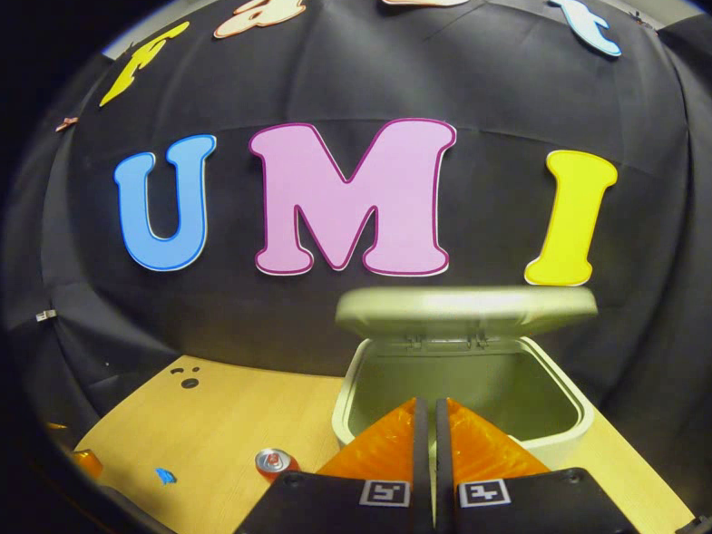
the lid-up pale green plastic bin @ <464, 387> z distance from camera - 30.1 centimeters.
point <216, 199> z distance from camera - 49.0 centimeters.
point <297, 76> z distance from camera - 39.8 centimeters.
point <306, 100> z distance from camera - 41.3 centimeters.
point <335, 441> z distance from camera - 45.3 centimeters.
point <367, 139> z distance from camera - 42.4 centimeters.
